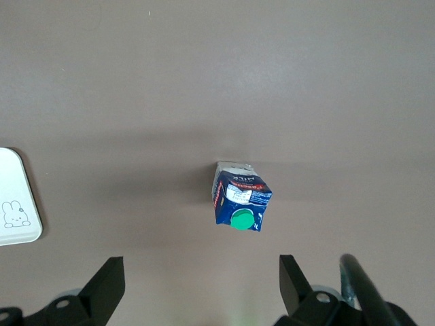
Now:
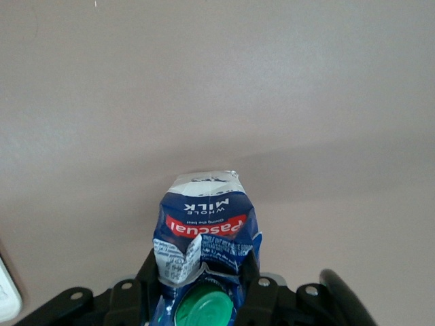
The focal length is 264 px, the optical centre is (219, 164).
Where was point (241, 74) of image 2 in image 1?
[248, 88]
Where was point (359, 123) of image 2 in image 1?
[321, 139]
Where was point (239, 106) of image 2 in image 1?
[242, 110]
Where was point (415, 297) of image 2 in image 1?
[335, 267]
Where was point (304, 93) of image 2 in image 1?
[288, 110]
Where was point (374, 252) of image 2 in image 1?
[315, 232]
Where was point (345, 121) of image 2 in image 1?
[312, 136]
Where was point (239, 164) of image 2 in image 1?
[233, 152]
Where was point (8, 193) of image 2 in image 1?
[49, 142]
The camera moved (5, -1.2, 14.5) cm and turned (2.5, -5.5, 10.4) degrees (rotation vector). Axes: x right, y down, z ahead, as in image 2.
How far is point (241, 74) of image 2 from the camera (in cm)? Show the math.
Same point in image 1: (248, 88)
Lens distortion: small
Corrected for the turn = (248, 88) rotated by (-2.5, 5.5, -10.4) degrees = (260, 93)
Parallax in x = 260 - 241 = 19 px
Pixels from centre = 260 - 219 = 41 px
Depth = (focal length * move right - pixels from centre * move ahead) / parallax = (264 * 5 - 41 * 14.5) / 19 = (1320 - 594.5) / 19 = 725.5 / 19 = 38.2 cm
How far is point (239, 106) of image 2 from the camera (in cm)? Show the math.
Same point in image 1: (242, 110)
Lens distortion: small
Corrected for the turn = (242, 110) rotated by (-2.5, 5.5, -10.4) degrees = (258, 116)
Parallax in x = 258 - 239 = 19 px
Pixels from centre = 258 - 219 = 39 px
Depth = (focal length * move right - pixels from centre * move ahead) / parallax = (264 * 5 - 39 * 14.5) / 19 = (1320 - 565.5) / 19 = 754.5 / 19 = 39.7 cm
